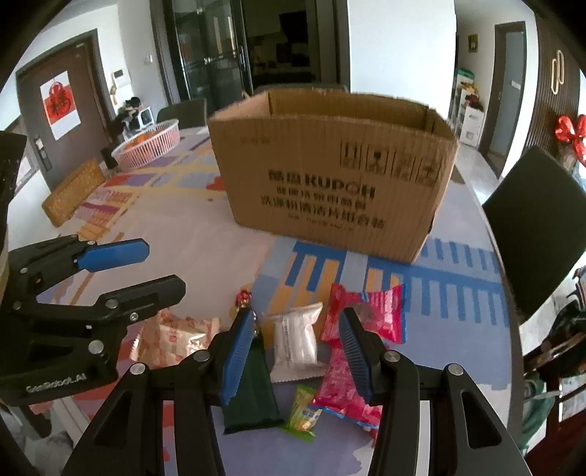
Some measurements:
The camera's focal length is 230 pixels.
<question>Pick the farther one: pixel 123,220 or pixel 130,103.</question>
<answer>Pixel 130,103.</answer>
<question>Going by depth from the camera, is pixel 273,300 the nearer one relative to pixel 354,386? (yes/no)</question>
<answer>No.</answer>
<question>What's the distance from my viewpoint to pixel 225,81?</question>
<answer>1.315 m.</answer>
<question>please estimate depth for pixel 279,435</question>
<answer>0.135 m.</answer>
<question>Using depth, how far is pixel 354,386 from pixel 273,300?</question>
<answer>0.117 m.</answer>
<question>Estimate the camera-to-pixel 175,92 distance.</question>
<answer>1.400 m.</answer>
